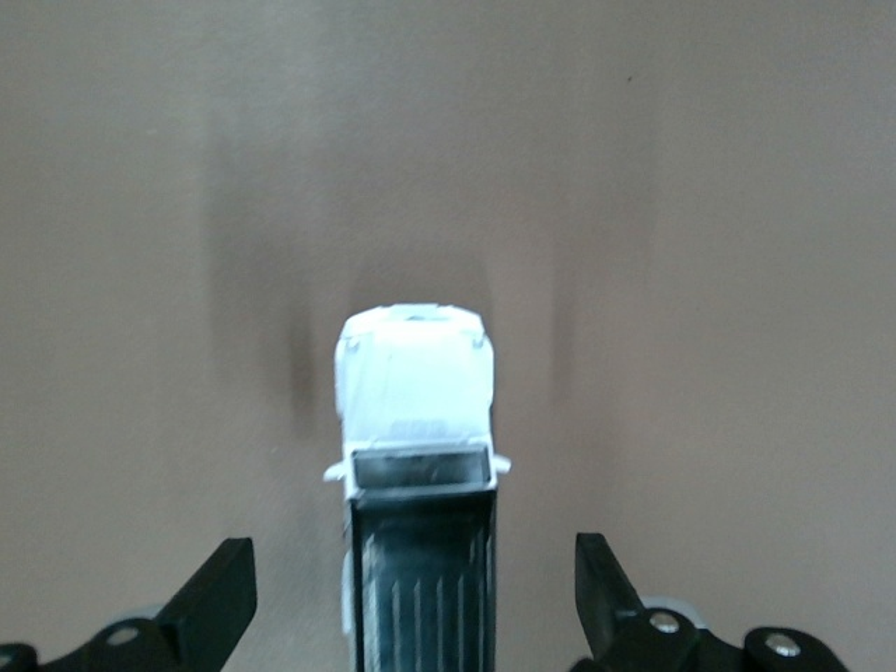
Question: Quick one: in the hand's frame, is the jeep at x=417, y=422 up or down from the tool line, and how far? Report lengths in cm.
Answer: up: 3.6 centimetres

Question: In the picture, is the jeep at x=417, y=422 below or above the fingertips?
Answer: above

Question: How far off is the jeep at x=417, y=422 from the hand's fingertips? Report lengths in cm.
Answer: 3.8 centimetres

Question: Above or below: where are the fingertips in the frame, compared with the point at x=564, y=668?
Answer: above

